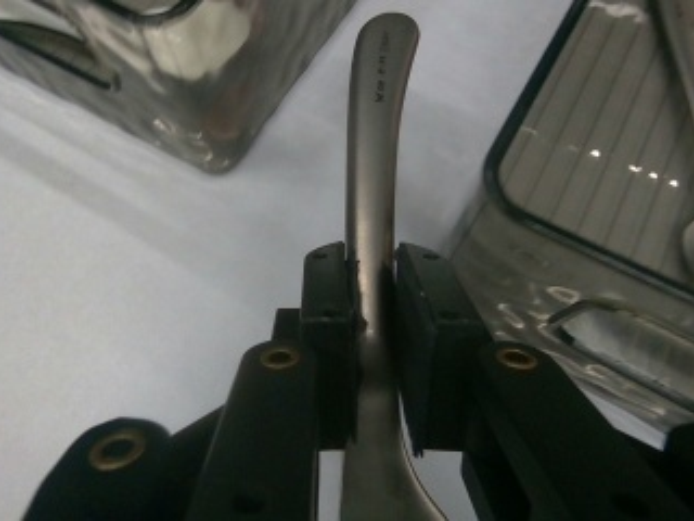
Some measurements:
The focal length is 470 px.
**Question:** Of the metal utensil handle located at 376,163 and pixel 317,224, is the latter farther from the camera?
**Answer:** yes

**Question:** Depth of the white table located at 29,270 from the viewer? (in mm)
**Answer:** 167mm

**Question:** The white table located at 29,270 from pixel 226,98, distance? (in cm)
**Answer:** 9.7cm

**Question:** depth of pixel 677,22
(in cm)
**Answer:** 21.7cm

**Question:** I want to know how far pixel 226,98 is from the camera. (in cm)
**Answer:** 15.4cm

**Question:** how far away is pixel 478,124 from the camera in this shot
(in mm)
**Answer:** 197mm

